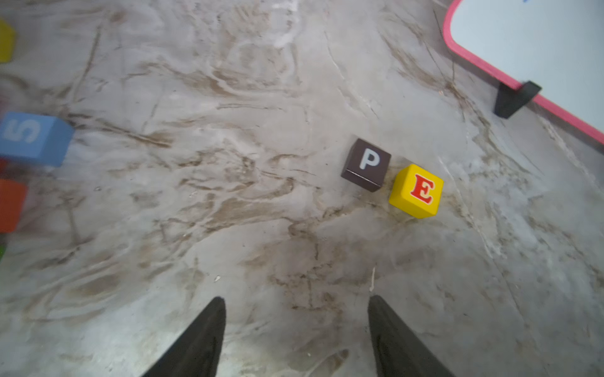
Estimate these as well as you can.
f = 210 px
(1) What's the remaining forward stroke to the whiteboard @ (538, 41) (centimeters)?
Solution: 14.9 cm
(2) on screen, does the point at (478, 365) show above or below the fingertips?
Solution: below
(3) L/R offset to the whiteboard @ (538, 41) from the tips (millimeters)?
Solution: right by 200 mm
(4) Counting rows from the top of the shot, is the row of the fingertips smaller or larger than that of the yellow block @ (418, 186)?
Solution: larger
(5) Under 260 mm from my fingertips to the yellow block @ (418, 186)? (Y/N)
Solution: Y
